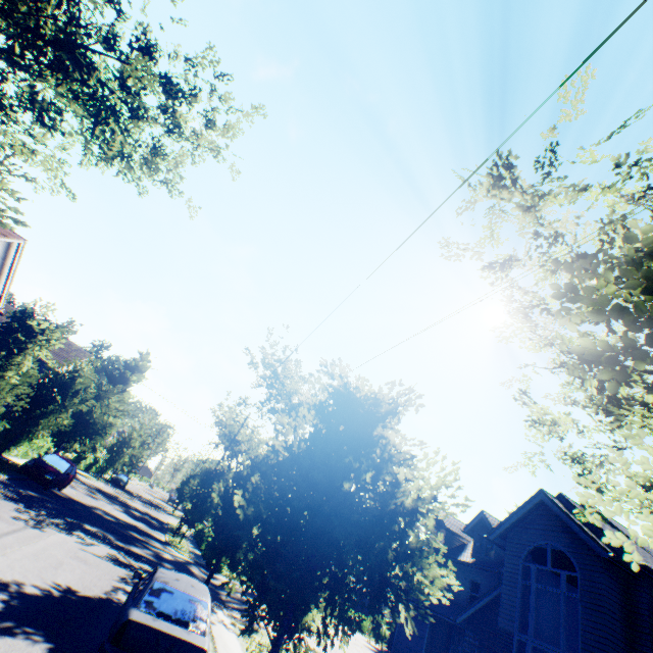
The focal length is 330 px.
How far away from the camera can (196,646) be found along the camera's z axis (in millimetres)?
5961

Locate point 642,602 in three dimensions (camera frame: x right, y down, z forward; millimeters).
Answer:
(10700, 9351, 11062)

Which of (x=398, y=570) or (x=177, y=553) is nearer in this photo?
(x=398, y=570)

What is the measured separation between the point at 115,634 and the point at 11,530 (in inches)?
312

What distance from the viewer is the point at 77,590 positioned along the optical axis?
8.88 m

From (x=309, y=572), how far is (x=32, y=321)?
46.4 ft

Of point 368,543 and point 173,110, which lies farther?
point 173,110

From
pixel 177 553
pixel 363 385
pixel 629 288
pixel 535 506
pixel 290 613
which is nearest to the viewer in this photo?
pixel 629 288

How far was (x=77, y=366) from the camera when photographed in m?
18.7

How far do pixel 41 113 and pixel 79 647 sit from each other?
13980 millimetres

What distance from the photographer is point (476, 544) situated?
936 inches

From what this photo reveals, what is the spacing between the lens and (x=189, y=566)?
19656 millimetres

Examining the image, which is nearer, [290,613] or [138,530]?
[290,613]

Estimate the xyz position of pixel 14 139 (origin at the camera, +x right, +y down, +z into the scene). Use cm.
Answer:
(-1093, -656, 1145)

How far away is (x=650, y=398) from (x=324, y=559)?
5.59 metres

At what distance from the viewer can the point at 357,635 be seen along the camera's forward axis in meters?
22.9

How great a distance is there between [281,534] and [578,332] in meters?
6.66

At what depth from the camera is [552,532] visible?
13656 mm

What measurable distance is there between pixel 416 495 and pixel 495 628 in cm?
1850

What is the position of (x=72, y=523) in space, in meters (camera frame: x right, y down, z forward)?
(-11.61, 9.04, 14.95)

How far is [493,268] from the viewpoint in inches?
349

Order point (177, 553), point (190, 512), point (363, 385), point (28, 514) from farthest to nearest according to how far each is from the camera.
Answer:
point (190, 512), point (177, 553), point (28, 514), point (363, 385)

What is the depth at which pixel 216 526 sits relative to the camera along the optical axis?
12.5 meters
